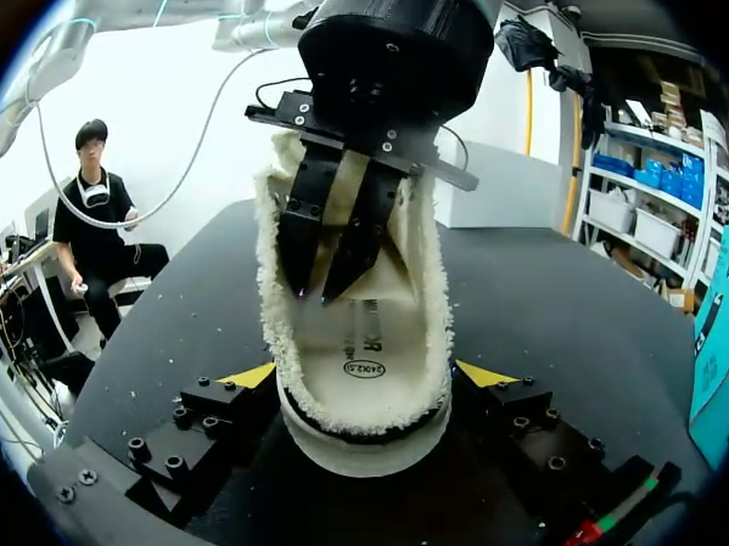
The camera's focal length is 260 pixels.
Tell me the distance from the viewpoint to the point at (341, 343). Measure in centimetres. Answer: 12.0 centimetres.
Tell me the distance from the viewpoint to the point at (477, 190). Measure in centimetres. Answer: 36.7 centimetres.
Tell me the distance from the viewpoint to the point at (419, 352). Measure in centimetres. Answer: 11.3 centimetres.
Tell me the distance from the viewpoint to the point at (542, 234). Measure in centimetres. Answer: 39.7 centimetres.
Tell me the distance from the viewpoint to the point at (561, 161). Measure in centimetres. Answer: 146.3 centimetres.
